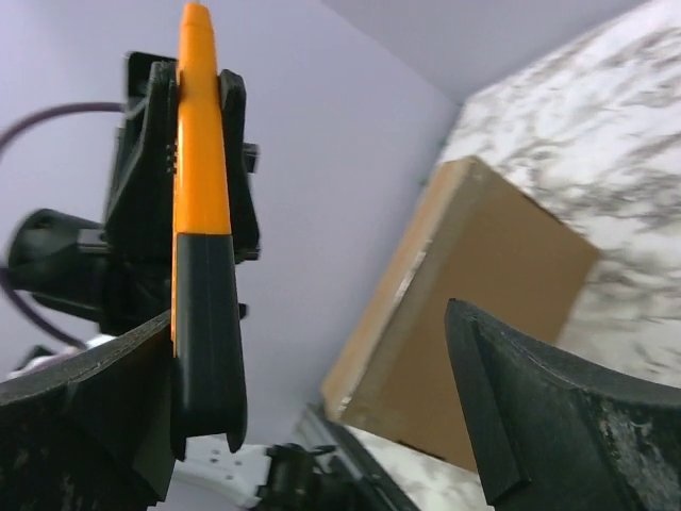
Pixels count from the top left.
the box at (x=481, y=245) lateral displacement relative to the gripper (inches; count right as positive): 5.2
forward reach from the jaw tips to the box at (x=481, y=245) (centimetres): 17.1
